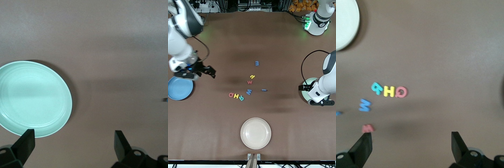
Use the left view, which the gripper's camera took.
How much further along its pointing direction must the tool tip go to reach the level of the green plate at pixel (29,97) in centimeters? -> 17.5
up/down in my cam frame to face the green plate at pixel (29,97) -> up
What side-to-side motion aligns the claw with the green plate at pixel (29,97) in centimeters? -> left by 12.4
